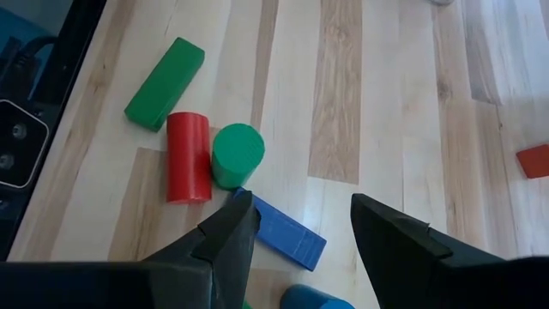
In this photo, the way the green bar @ [165, 83] must go, left or right, to reach the blue bar @ [279, 231] is right.
Moving the red cylinder @ [188, 156] over to the blue bar @ [279, 231] requires a horizontal shift in the frame to the right.
Sliding the red cylinder @ [188, 156] over to the green bar @ [165, 83] would move it in the image in this vertical direction: up.
The vertical direction in the picture that takes the green cylinder @ [238, 154] to the blue bar @ [279, 231] is down.
